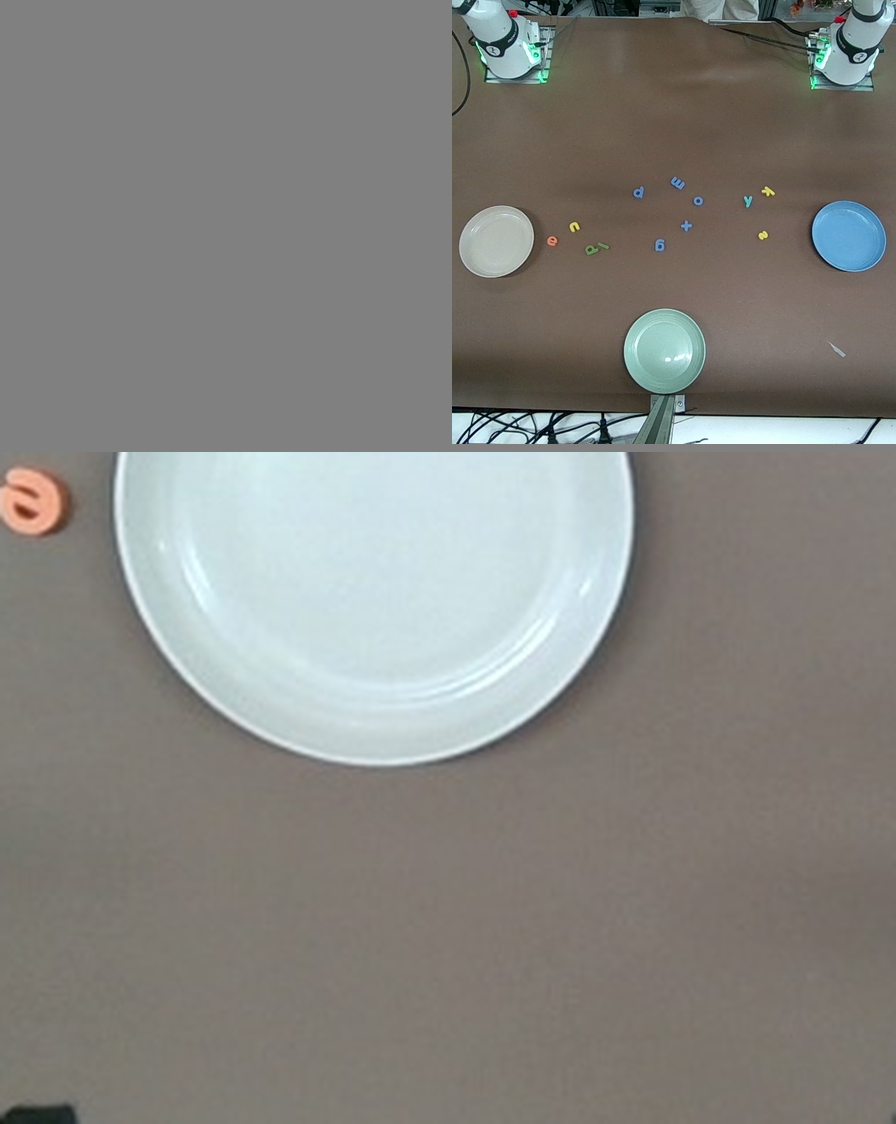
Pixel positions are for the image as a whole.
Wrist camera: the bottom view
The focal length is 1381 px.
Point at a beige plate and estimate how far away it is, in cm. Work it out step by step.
Location: (375, 507)
Opposite edges: (115, 509), (634, 509)
Span in pixels = 634 - 115 = 519 px
Physical span ≈ 20.0 cm
Depth = focal length × physical span / span in pixels = 1381 × 20.0 / 519 = 53.2 cm
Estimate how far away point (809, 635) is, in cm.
56.1
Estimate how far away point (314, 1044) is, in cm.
59.8
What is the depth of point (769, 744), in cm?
57.0
